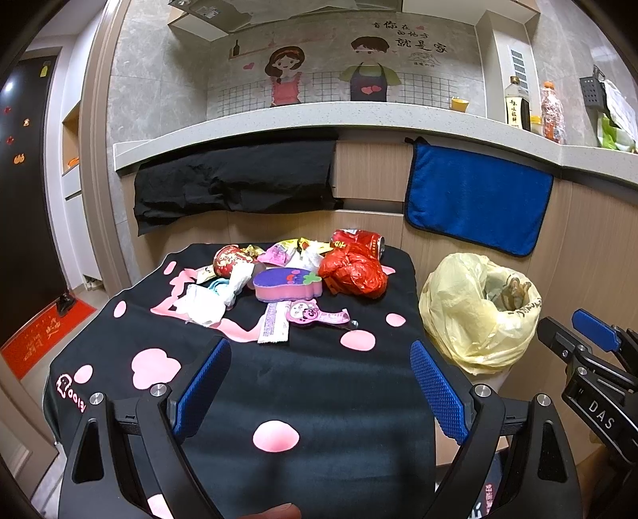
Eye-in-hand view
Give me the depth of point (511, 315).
About 296 mm
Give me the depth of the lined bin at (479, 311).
About 317 mm
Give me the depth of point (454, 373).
About 78 mm
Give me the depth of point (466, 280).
About 338 mm
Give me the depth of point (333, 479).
About 150 mm
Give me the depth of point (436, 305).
About 380 mm
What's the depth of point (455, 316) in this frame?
About 357 mm
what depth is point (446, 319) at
About 369 mm
